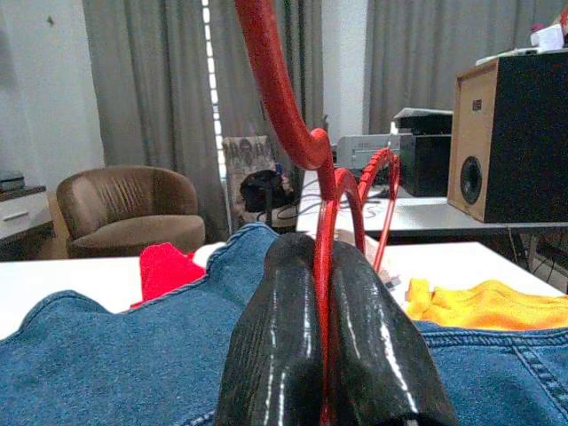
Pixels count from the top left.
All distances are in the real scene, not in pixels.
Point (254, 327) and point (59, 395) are 0.147m apart.
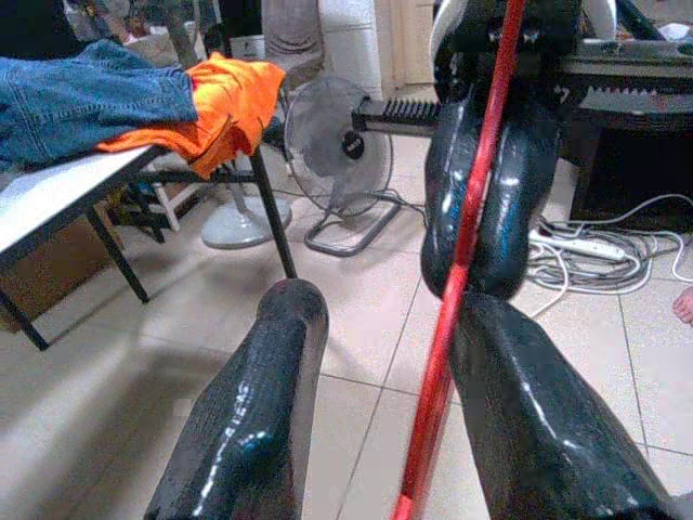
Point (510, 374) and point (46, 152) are 0.720m apart.
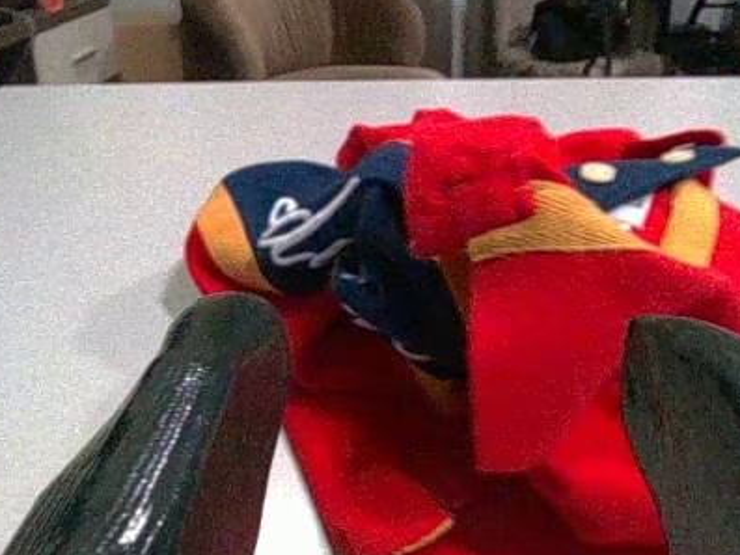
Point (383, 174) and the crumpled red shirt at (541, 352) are 0.086m apart.
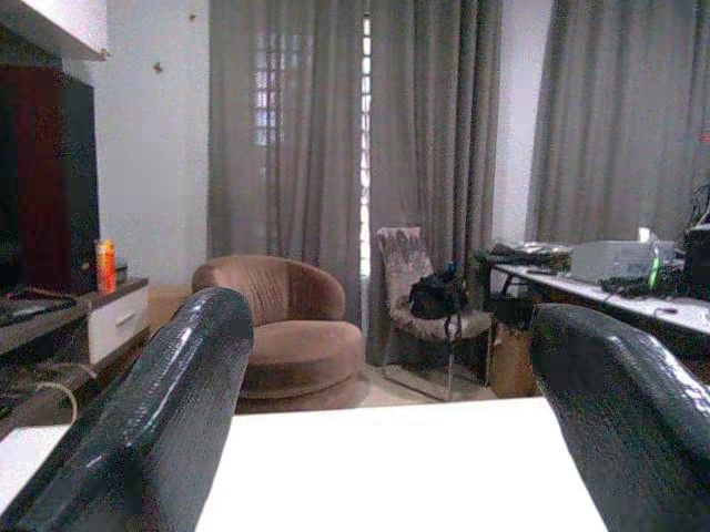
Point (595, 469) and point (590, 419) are 0.008m apart.
